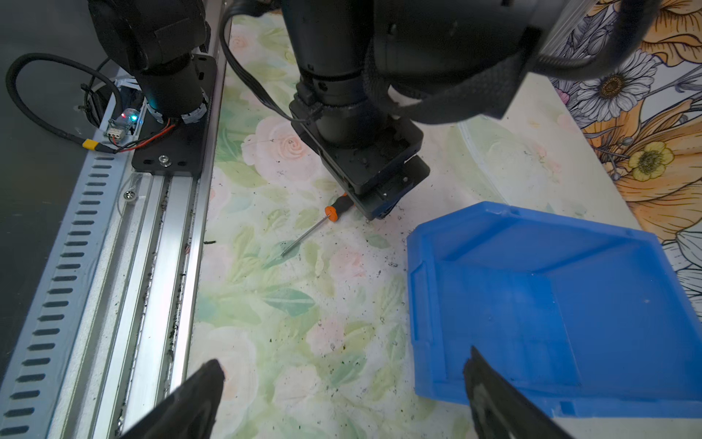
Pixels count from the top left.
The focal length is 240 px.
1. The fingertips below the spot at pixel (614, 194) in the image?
Yes.
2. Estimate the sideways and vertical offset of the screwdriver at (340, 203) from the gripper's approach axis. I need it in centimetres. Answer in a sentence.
In the gripper frame, pointing the fingers straight at the screwdriver at (340, 203) calls for a shift of 0.2 cm left and 2.1 cm down.
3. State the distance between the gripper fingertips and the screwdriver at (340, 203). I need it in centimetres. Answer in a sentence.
Measured at the fingertips, my distance to the screwdriver at (340, 203) is 22.3 cm.
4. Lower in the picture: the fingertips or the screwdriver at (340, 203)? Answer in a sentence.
The fingertips are lower in the picture.
